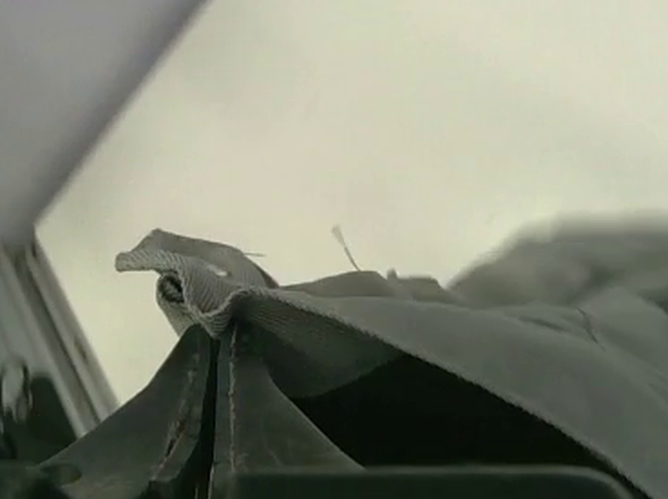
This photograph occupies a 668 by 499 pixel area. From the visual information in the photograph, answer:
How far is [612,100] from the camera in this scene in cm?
45.6

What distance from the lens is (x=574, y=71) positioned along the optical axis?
476 millimetres

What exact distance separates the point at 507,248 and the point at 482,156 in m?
0.070

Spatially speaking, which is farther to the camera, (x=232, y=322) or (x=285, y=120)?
(x=285, y=120)

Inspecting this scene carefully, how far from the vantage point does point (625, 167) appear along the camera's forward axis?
0.439 m

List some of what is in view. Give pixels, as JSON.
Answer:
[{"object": "cloth", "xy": [515, 349]}]

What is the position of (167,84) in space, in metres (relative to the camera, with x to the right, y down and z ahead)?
(-0.169, -0.167, 0.708)

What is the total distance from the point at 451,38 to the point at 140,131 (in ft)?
1.086

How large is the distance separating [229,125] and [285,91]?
63 millimetres

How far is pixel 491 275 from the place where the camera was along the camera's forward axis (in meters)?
0.450

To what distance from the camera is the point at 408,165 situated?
20.50 inches

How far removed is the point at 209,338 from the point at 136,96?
25.70 inches

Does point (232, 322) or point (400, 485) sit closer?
point (400, 485)

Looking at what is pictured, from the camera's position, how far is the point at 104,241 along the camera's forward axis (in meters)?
0.681

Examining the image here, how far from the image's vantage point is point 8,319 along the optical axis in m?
0.723

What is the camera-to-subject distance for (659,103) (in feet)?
1.444

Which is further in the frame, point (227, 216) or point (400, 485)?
point (227, 216)

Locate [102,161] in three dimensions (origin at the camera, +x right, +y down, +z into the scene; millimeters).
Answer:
(-243, -92, 727)
